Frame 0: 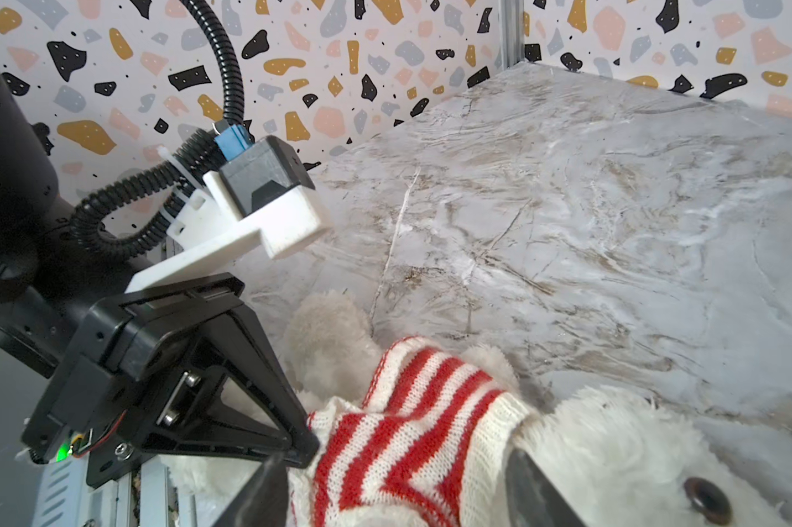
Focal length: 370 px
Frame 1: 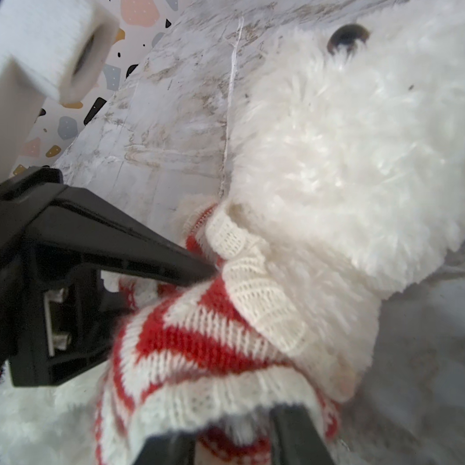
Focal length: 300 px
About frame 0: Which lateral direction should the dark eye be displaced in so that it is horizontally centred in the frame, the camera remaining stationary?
left

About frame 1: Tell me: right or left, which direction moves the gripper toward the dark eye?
right

